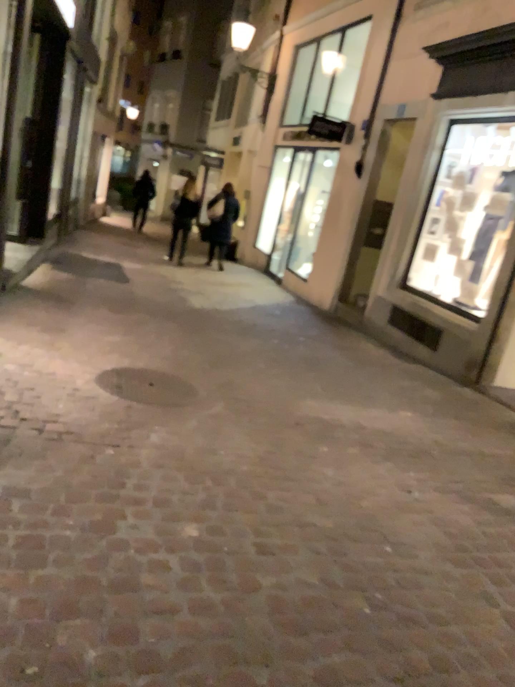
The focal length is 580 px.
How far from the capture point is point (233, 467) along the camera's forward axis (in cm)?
278

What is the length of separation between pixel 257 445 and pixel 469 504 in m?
1.12

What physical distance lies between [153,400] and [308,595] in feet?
5.76

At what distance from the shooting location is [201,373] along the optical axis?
4160 mm

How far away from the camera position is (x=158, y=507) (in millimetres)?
2279

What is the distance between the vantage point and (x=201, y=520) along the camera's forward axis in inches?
88.7

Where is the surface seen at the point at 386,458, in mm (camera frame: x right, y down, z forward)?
(746, 707, 3309)

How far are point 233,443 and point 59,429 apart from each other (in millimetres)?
891

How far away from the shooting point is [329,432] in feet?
11.7

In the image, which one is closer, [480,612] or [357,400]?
[480,612]

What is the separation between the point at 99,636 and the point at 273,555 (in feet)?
2.40

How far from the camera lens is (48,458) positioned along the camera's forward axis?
8.06ft

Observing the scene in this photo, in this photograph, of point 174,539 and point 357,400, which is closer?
point 174,539

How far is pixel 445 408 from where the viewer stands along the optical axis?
4.52 metres

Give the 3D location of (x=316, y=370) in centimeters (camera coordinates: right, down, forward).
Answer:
(51, 29, 491)

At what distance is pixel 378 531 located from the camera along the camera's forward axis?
2459 millimetres

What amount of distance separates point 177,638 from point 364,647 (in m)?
0.58

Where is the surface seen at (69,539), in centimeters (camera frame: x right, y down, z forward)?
(-64, 69, 197)

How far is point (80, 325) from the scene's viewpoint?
463 cm

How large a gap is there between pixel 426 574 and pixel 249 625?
2.69 ft
